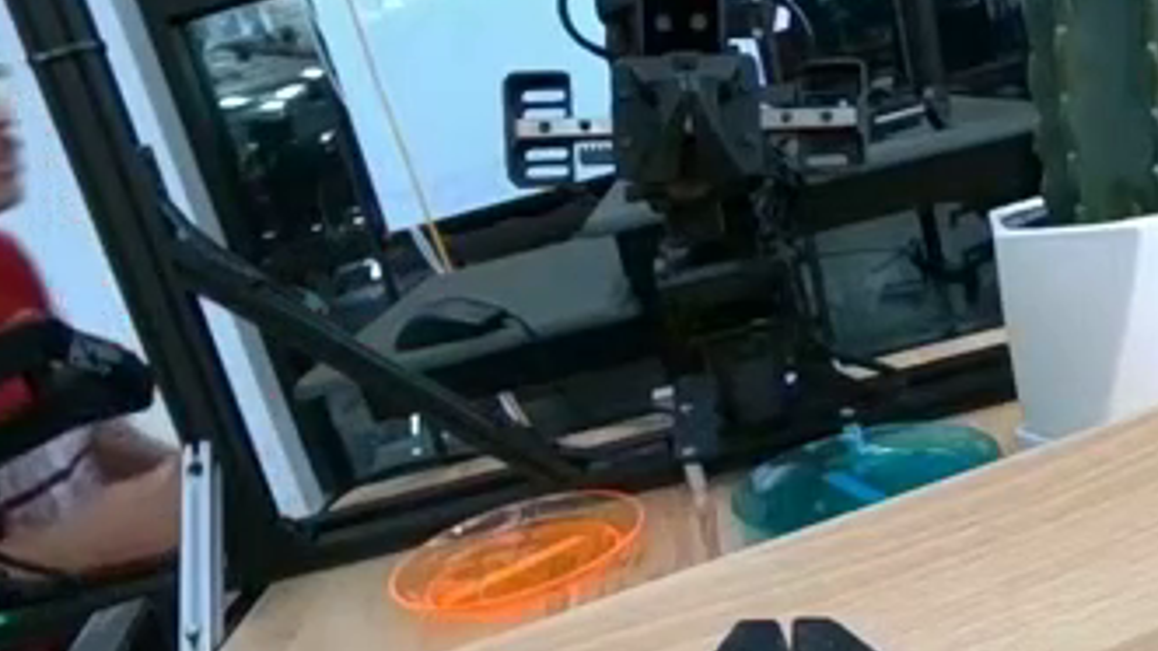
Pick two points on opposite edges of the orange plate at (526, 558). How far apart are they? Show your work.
Real span ≈ 16.7 cm
Edge pixels: (394, 593), (642, 531)
Apparent span = √((642 − 394)² + (593 − 531)²) = 256 px
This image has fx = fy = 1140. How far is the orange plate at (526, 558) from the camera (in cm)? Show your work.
Distance from the camera = focal length × real span ÷ apparent span = 1140 × 16.7 ÷ 256 = 74.4 cm
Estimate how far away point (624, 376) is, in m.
1.153
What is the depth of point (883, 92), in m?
1.299
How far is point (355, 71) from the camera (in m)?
3.619
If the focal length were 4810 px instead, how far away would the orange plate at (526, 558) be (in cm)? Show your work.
Distance from the camera = focal length × real span ÷ apparent span = 4810 × 16.7 ÷ 256 = 313.8 cm
